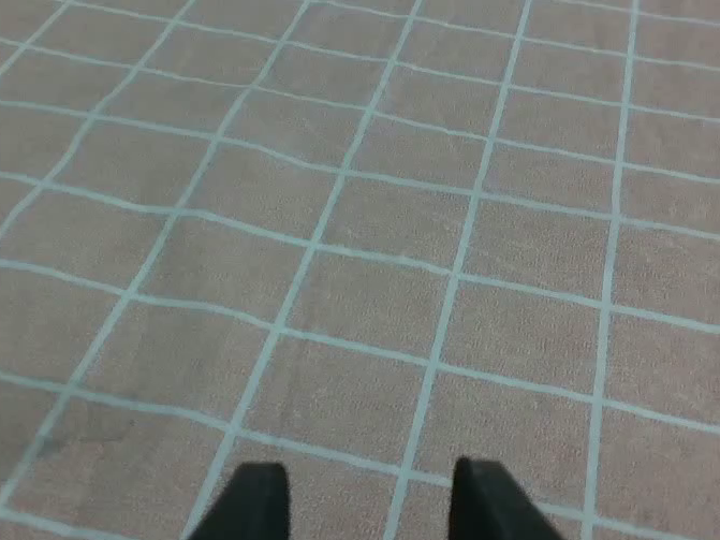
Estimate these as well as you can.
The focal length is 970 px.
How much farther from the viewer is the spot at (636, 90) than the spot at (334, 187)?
~59 millimetres.
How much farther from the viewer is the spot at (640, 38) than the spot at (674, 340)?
~127 millimetres.
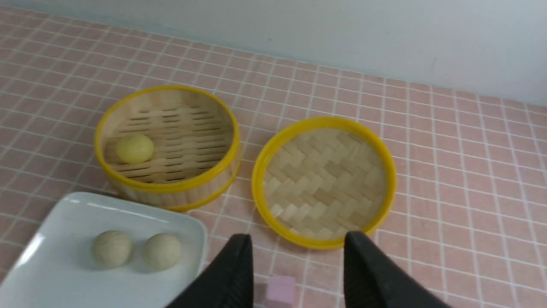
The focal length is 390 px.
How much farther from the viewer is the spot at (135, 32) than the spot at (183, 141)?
~225 millimetres.
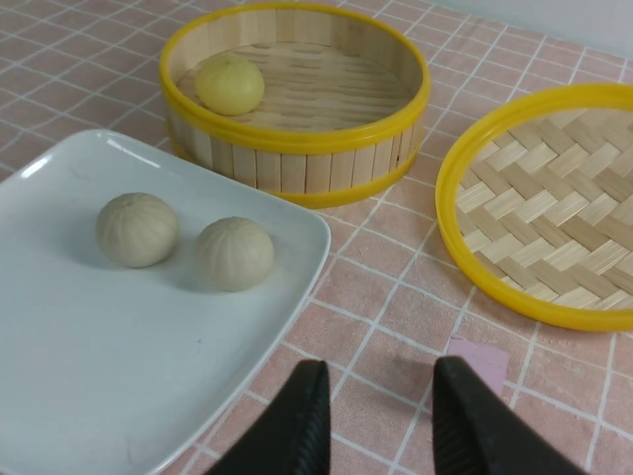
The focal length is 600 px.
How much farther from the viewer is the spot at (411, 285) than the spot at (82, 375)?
~59 millimetres.
